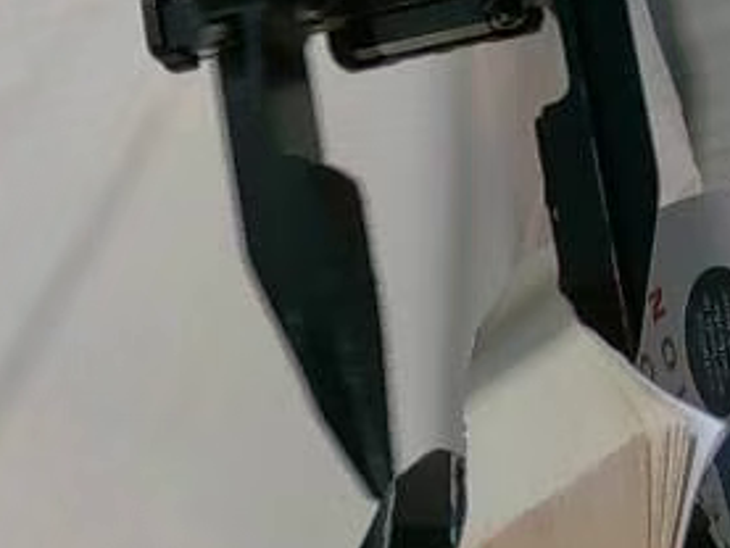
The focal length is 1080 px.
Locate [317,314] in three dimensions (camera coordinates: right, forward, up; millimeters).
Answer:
(-7, 154, -6)

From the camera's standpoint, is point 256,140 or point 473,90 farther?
point 473,90

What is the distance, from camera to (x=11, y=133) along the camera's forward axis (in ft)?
1.695

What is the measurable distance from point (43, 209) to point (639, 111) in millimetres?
380

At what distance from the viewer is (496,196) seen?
375 mm

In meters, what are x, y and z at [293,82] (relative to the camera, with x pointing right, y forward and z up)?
(-0.011, 0.163, 0.028)

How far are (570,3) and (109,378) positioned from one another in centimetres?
30.7

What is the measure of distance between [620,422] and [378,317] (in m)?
0.085

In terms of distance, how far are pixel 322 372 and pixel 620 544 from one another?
0.085 metres

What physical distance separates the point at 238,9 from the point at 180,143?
300 mm

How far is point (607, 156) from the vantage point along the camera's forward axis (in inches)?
5.42

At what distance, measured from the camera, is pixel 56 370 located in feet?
1.426

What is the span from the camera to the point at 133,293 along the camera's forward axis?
1.406ft

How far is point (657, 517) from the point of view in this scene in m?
0.074

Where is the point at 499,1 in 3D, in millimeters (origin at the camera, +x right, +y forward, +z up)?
(20, 162, 41)

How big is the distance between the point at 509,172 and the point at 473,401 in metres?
0.287

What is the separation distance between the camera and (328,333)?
15.4cm

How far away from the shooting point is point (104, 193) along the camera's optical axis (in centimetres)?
46.3

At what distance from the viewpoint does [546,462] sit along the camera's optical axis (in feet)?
0.259
